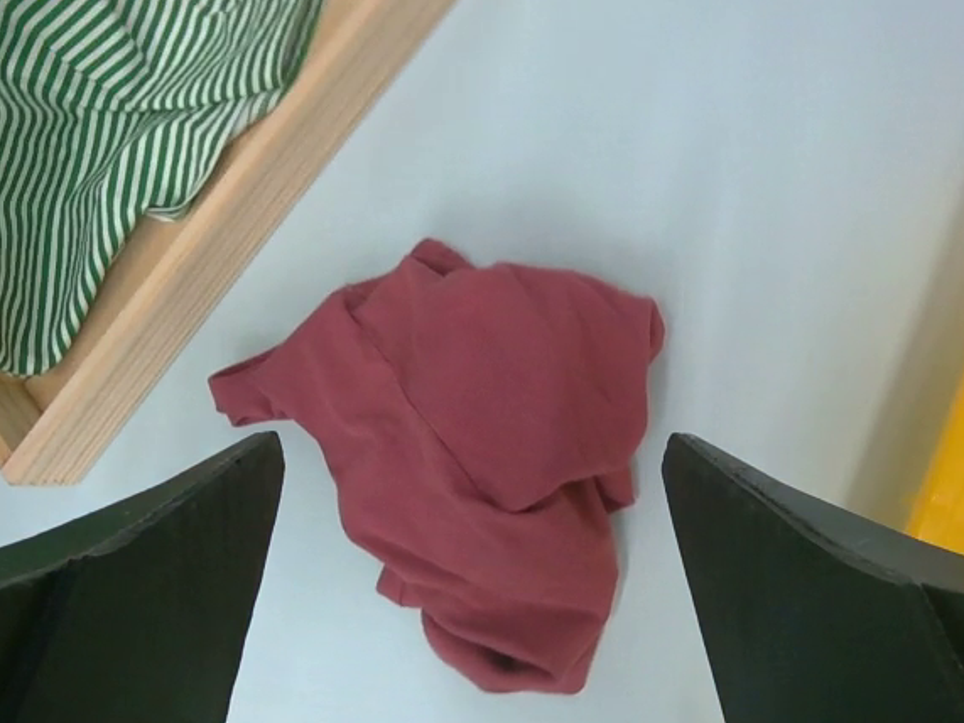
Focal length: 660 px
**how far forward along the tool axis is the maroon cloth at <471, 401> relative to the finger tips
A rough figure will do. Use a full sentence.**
Measured along the approach axis, the fingertips are short of the maroon cloth at <471, 401> by 4 in.

